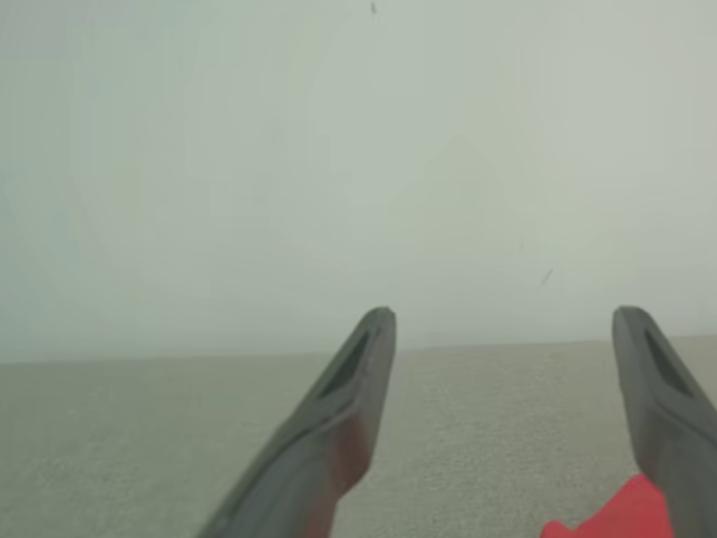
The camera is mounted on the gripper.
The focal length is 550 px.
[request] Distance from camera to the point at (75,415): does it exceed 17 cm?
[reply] yes
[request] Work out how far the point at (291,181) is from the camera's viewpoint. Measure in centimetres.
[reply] Approximately 53.7 cm.
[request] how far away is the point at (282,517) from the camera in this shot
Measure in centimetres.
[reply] Close to 6.9 cm.
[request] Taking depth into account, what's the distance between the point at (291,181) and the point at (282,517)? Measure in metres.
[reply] Somewhere around 0.484 m.
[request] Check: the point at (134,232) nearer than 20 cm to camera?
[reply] no
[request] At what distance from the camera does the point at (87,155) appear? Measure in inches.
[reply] Its depth is about 21.0 in.
